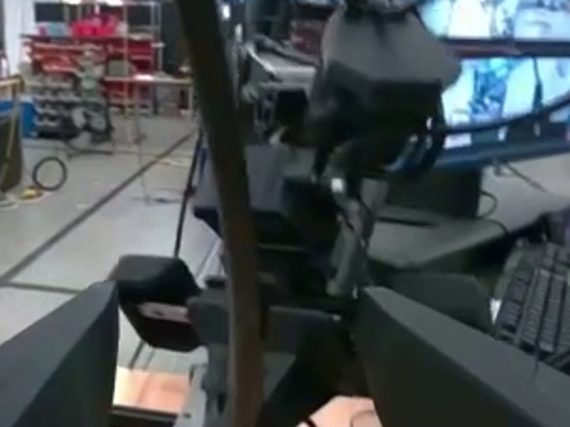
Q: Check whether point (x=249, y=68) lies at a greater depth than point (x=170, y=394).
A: No.
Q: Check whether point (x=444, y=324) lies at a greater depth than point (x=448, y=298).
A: No.
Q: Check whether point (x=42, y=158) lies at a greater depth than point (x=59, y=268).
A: Yes.
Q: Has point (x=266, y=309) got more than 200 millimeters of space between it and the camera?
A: Yes.
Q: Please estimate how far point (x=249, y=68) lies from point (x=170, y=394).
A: 428 millimeters.
